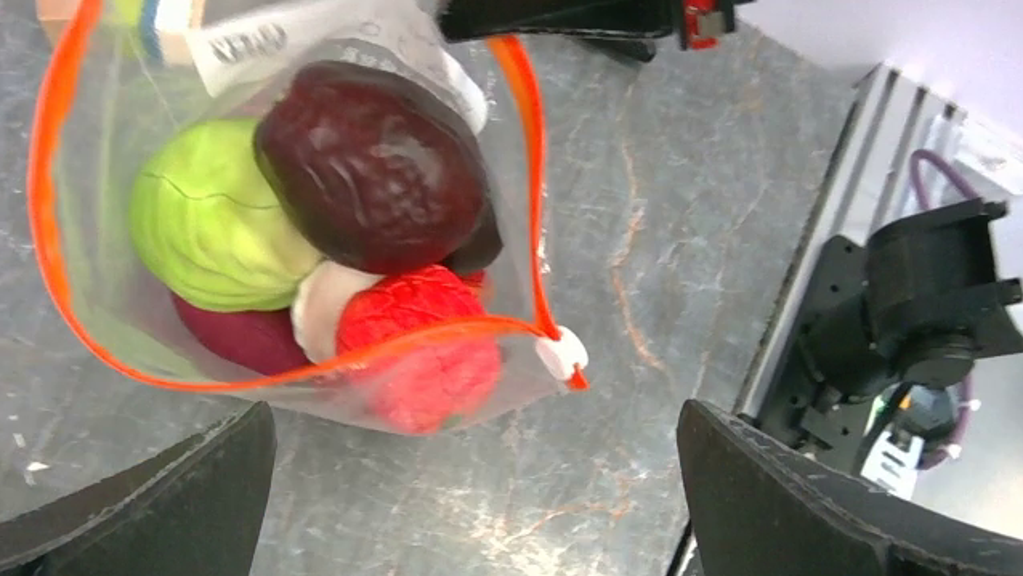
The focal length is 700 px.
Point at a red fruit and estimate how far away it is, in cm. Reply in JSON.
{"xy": [367, 150], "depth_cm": 23.7}
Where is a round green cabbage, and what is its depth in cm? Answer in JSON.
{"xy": [222, 246], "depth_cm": 26.1}
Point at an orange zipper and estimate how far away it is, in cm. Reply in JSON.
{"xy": [457, 326], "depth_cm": 23.9}
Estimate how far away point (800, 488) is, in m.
0.10
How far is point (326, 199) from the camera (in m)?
0.24
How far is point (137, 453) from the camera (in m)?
0.37
